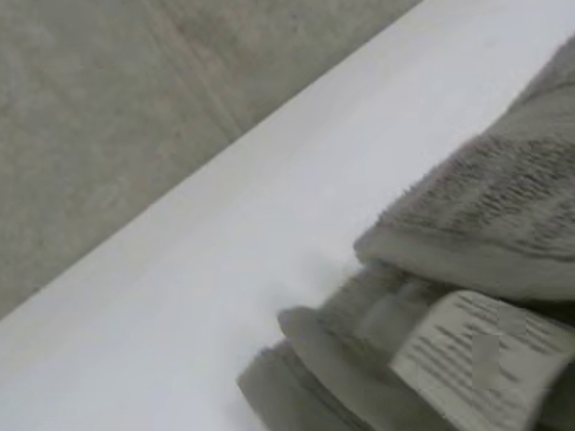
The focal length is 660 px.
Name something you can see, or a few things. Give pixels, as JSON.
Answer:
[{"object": "white label", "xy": [483, 367]}, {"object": "towel", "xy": [567, 199]}]

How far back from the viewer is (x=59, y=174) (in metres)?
0.609

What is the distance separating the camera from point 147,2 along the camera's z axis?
60.8cm

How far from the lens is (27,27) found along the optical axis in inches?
22.75

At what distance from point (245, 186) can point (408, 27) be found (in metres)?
0.253

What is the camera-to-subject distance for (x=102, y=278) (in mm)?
556

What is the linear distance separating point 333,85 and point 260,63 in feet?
0.259

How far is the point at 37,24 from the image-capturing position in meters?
0.580

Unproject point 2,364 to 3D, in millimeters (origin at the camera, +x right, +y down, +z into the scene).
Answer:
(-210, 109, 530)

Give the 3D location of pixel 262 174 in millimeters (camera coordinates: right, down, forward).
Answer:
(-20, -34, 546)

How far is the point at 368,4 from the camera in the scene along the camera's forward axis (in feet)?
2.252

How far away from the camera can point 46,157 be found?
23.72 inches

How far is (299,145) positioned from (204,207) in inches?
3.65

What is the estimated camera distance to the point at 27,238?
60.9 cm

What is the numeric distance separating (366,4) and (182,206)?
29.4 centimetres
